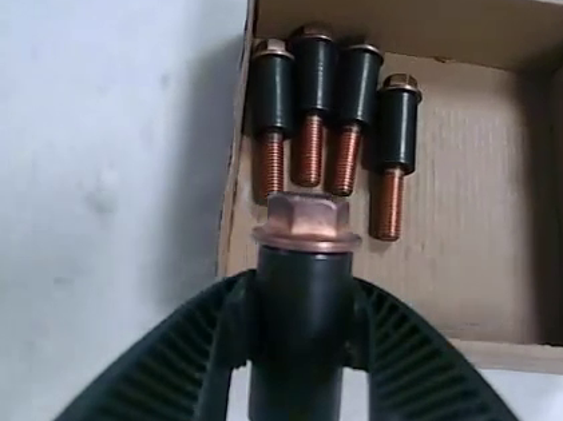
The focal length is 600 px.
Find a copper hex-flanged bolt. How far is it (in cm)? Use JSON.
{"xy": [400, 96], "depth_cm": 26.3}
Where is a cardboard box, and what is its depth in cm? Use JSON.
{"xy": [519, 254], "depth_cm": 26.5}
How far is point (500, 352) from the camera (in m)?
0.203
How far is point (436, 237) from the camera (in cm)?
26.3
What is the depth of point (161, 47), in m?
0.279
